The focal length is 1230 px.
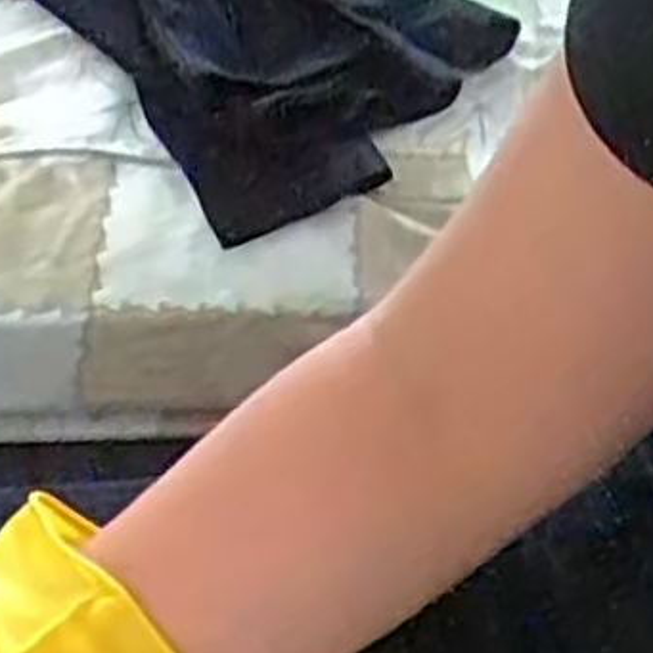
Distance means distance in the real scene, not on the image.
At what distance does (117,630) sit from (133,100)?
44.8 cm

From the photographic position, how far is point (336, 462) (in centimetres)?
37.8

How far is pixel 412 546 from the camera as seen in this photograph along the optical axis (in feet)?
1.27

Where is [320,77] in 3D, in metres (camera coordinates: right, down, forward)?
(-0.004, -0.146, 0.737)

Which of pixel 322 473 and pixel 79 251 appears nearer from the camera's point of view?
pixel 322 473

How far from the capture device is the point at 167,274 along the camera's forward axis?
0.68 m

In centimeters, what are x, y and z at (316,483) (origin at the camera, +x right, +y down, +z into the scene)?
(-0.3, 4.9, 37.9)

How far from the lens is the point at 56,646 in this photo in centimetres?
38.1

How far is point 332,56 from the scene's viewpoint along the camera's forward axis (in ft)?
2.46

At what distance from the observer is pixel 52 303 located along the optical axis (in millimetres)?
663

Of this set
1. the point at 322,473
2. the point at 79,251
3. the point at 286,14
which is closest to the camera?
the point at 322,473

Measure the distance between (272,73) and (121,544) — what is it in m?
0.40

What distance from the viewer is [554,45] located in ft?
2.74

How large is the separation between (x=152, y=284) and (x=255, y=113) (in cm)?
12.1

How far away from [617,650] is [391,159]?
0.40 m

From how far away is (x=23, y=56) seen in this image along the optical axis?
2.485 ft

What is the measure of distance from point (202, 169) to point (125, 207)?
4.8 centimetres

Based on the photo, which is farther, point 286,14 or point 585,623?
point 286,14

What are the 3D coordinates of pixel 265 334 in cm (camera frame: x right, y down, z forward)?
(-3.5, 0.5, 68.9)

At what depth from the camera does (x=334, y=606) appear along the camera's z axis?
0.39 m

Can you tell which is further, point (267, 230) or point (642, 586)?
point (267, 230)

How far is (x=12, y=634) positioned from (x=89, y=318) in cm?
29.3

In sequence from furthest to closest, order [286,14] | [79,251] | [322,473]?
[286,14] > [79,251] > [322,473]
